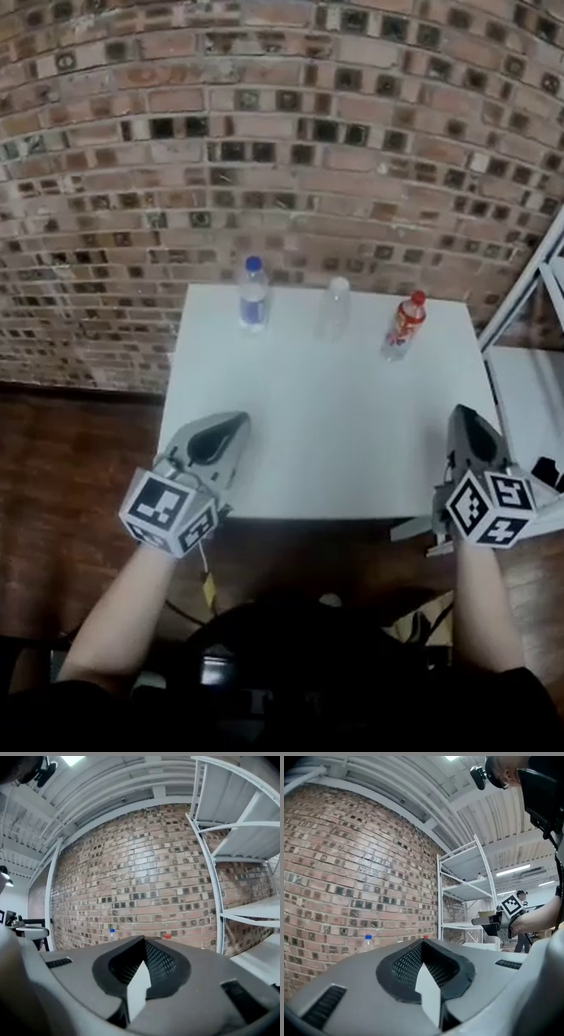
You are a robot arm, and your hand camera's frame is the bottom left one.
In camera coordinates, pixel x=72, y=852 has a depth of 109 cm.
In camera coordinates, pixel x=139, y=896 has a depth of 66 cm.
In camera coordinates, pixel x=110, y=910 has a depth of 73 cm.
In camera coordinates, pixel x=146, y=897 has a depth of 64 cm.
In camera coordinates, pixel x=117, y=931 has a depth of 68 cm.
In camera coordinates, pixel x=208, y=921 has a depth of 49 cm.
